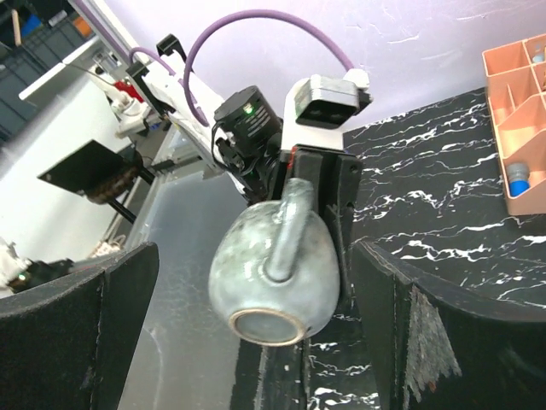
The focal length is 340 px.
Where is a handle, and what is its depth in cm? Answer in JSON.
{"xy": [296, 201], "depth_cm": 20.0}
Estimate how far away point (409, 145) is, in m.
0.698
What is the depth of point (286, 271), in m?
0.204
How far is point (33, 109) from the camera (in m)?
2.226
